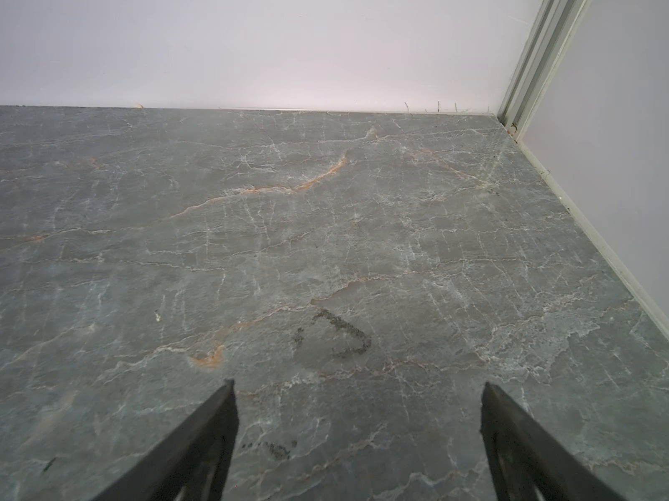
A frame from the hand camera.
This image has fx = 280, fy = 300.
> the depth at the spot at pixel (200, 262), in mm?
227 mm.
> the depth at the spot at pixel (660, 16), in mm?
210 mm.
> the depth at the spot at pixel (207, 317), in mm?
199 mm.
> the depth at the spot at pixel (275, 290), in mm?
210 mm.
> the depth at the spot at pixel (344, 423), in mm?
158 mm.
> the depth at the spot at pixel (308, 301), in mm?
203 mm.
